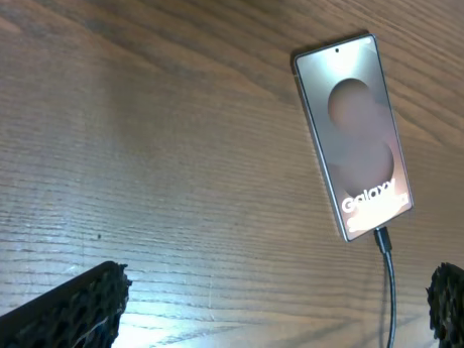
- fingertip-to-phone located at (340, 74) distance: 0.202 m
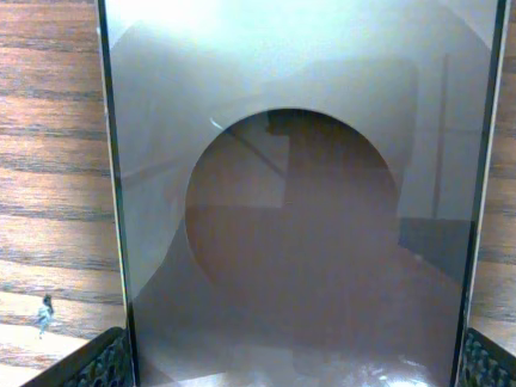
- fingertip-to-phone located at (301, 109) distance: 0.058 m
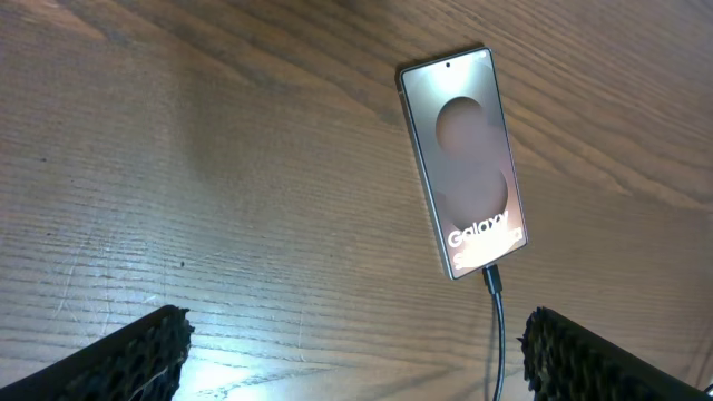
- fingertip-to-phone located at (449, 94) distance: 0.204 m
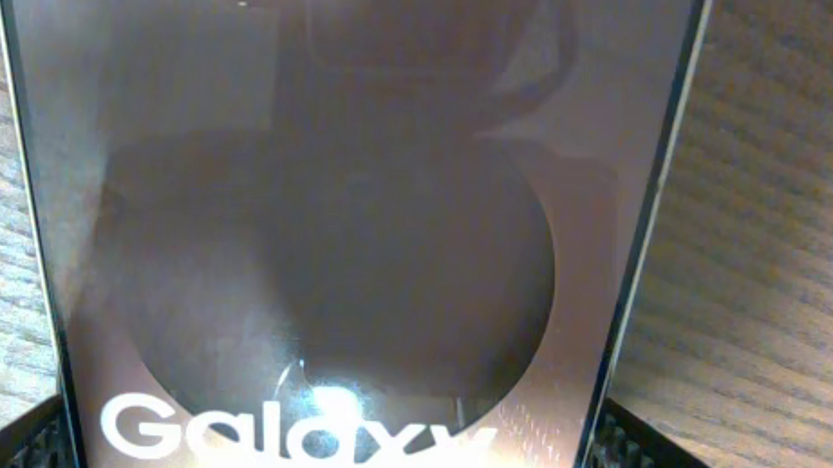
- fingertip-to-phone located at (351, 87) distance: 0.056 m
